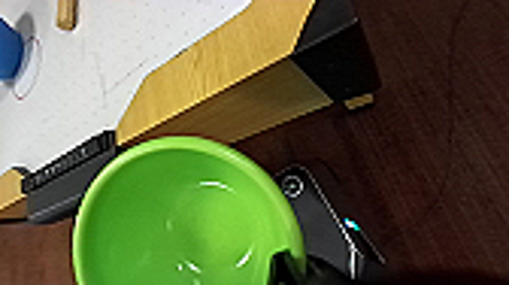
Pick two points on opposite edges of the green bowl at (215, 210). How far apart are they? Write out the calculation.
Actual size: about 12.3 cm
Edge pixels: (80, 210), (292, 210)
Size in the image = 292 - 80 = 212 px
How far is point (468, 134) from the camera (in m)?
0.775
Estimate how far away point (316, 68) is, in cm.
23.0
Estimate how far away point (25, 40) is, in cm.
56.4
